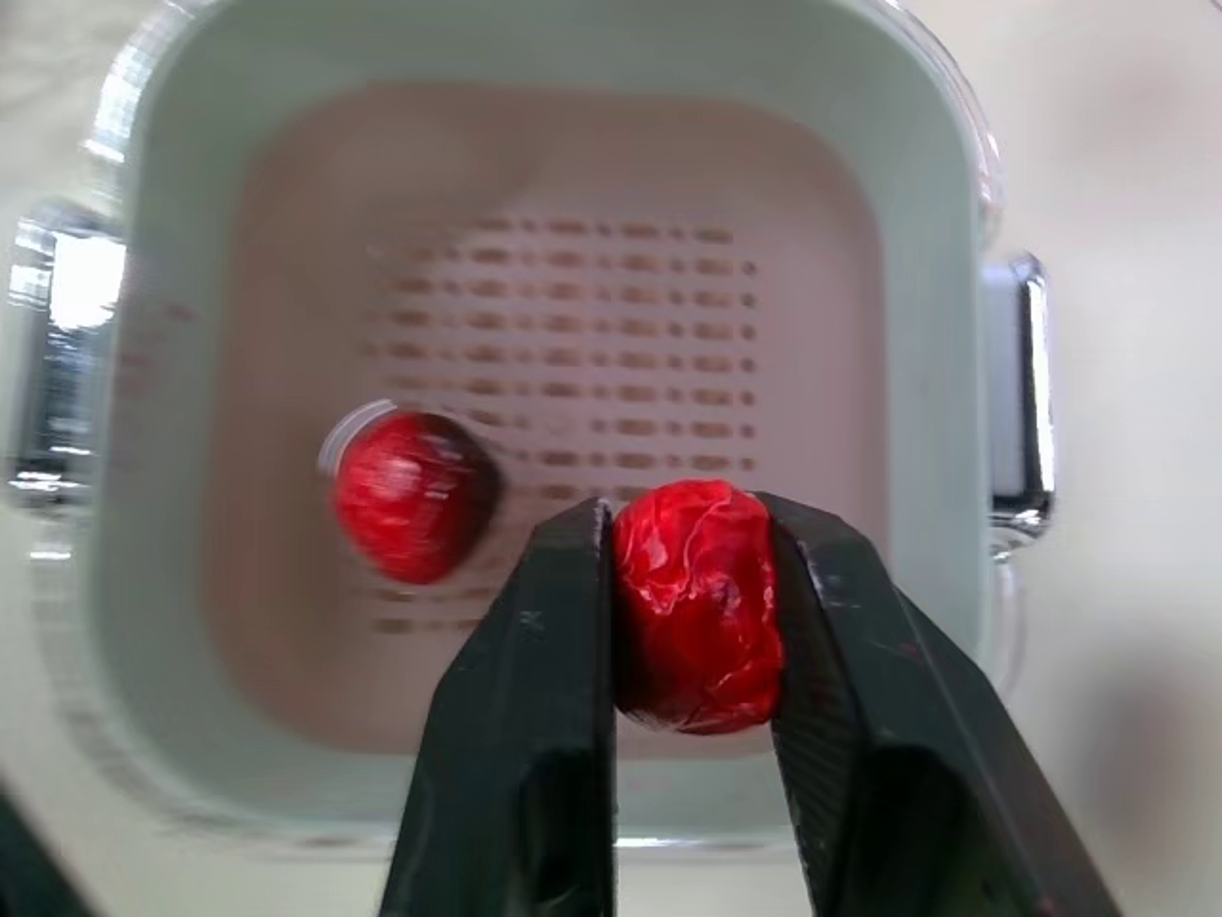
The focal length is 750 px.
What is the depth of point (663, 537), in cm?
8.0
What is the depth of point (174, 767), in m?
0.127
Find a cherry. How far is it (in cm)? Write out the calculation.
Pixel: (699, 612)
Endpoints: (695, 480), (702, 734)
Span in pixels = √((702 - 695)² + (734 - 480)²) = 254 px
Actual span ≈ 2.7 cm
Depth = focal length · actual span / span in pixels = 750 · 2.7 / 254 = 8.0 cm
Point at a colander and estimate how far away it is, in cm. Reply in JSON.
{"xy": [631, 285], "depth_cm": 16.4}
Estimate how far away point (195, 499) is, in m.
0.143
